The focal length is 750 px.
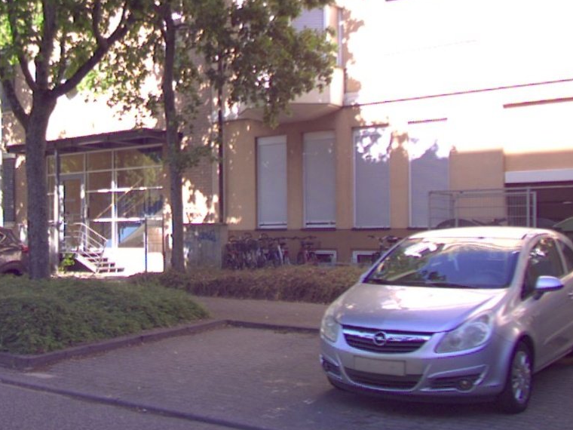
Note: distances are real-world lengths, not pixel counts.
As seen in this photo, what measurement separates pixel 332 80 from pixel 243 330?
6.77 metres

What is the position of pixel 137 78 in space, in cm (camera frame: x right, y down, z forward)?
(-373, -335, 1865)

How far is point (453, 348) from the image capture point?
633 centimetres

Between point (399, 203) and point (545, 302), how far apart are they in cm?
1163

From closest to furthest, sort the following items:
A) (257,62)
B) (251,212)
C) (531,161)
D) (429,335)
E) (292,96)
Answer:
(429,335)
(257,62)
(292,96)
(531,161)
(251,212)

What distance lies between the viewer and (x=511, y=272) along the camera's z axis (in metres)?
9.24

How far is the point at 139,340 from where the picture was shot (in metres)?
9.69

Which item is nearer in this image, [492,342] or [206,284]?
[492,342]

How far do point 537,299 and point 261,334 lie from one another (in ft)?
15.1

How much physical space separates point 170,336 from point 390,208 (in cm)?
974

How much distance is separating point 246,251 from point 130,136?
16.5 feet

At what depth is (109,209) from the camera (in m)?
27.5

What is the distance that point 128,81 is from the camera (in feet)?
60.5

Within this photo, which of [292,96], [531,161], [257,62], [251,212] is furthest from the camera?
[251,212]

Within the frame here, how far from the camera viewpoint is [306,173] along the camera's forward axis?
20.0 meters

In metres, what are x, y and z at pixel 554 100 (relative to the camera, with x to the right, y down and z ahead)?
(5.40, -2.32, 17.32)

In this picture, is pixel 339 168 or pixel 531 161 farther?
pixel 339 168

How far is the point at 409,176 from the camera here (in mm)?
18661

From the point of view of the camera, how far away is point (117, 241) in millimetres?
23391

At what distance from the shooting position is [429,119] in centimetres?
1842

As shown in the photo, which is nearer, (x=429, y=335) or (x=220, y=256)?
(x=429, y=335)

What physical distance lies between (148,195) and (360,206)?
943 centimetres

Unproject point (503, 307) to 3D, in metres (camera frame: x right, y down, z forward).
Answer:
(1.68, 0.72, 6.56)
